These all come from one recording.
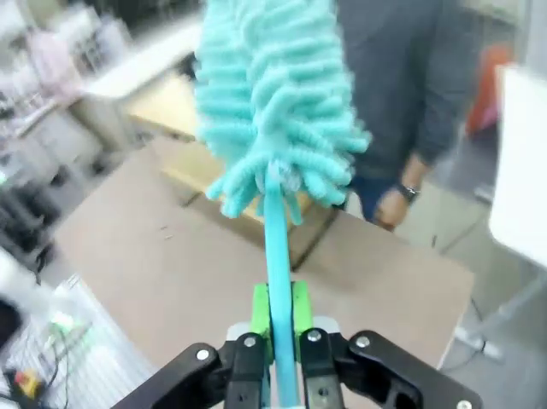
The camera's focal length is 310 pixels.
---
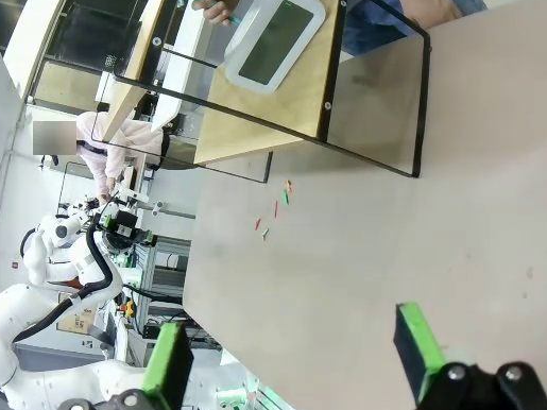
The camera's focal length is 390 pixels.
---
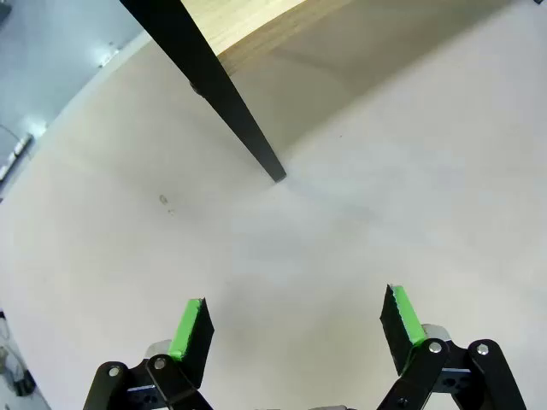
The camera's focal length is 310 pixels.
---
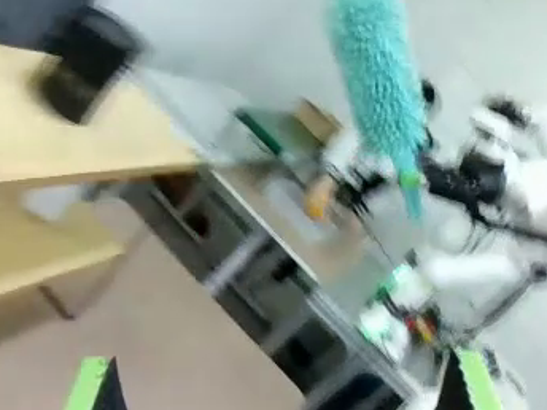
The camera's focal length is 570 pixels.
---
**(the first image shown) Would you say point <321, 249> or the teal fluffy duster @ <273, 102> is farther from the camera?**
Point <321, 249>

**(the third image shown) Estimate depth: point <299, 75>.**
26.2 centimeters

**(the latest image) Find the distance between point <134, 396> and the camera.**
86.0 centimeters

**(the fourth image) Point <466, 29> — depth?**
369.3 centimeters

